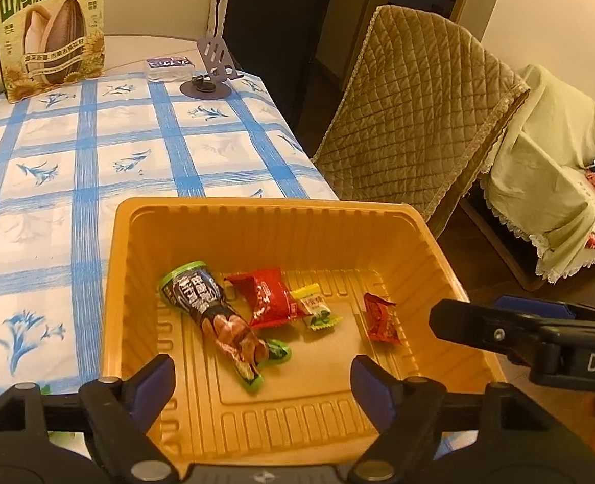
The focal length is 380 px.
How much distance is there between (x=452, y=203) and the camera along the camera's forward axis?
0.844 metres

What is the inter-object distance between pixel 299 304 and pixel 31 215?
0.951 feet

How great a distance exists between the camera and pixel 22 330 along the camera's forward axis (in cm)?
24.3

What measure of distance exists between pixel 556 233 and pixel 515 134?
19.96 inches

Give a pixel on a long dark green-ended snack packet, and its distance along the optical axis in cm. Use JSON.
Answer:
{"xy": [217, 318], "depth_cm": 27.3}

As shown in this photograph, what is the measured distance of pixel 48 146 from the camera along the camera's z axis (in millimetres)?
412

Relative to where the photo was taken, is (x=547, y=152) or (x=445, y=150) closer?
(x=445, y=150)

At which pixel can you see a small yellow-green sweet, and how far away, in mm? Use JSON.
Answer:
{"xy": [317, 309], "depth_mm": 316}

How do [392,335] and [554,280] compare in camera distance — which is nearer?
[392,335]

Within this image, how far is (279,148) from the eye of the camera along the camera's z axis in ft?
1.668

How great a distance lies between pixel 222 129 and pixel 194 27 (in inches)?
35.70

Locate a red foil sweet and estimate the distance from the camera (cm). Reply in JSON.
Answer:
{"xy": [381, 319], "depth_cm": 32.2}

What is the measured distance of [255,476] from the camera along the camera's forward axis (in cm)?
5.6

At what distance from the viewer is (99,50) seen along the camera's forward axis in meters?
0.551

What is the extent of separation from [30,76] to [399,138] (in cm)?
77.1

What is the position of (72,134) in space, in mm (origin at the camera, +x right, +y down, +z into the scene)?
(-302, -154, 441)

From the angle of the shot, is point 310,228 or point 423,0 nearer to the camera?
point 310,228

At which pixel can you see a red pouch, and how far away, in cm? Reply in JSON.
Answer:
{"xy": [267, 296], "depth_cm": 29.4}

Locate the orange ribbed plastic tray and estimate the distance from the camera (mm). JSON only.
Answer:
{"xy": [273, 215], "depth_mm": 322}

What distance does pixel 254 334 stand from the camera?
273 mm

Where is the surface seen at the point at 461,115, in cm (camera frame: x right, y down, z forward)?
(33.6, -25.9, 69.8)

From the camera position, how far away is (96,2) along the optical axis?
1.572ft
